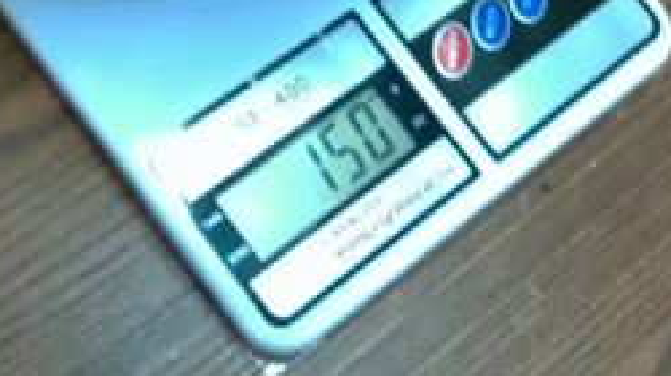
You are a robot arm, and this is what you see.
Input: Let's figure out how wide the display at (350, 149) is. Give it in inches.
Output: 0.8
Input: Let me know the length of the display at (350, 149). Give it in inches.
Output: 2.0
Input: What is the distance between the scale at (326, 81) and the display at (350, 149), measured point to point? Give it in inches.
Output: 0.7
